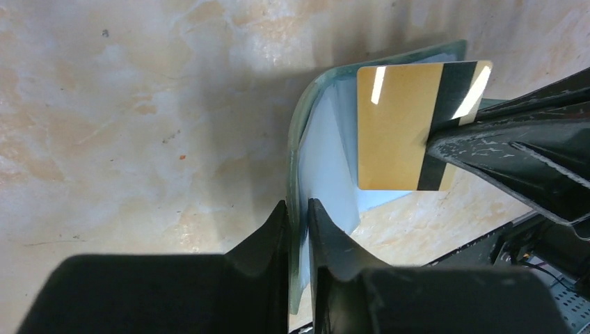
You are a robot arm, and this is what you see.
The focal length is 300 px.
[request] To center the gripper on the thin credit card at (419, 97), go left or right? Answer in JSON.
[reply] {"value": "right"}
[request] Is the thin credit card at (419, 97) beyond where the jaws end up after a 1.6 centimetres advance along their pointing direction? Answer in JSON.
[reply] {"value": true}
